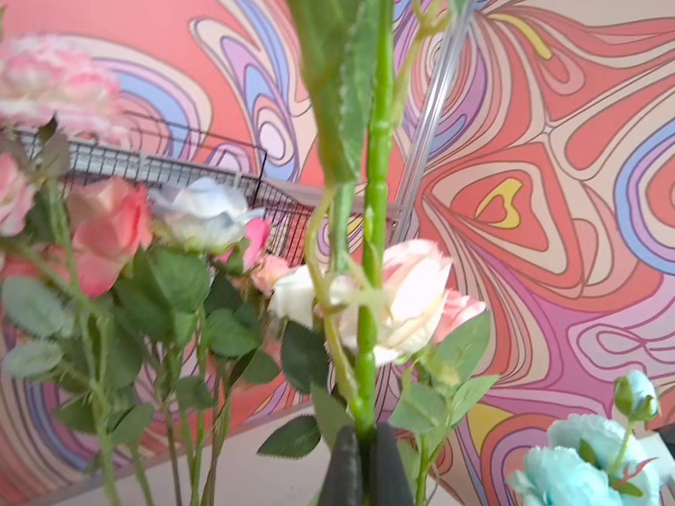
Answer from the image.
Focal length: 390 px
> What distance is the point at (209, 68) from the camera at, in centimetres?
55.1 cm
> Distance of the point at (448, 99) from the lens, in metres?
0.853 m
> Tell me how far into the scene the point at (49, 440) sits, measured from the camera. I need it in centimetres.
57.8 cm
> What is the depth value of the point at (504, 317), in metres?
0.760 m
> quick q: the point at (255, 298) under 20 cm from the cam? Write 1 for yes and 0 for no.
0
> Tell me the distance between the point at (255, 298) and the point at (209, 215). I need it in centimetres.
10.3 cm
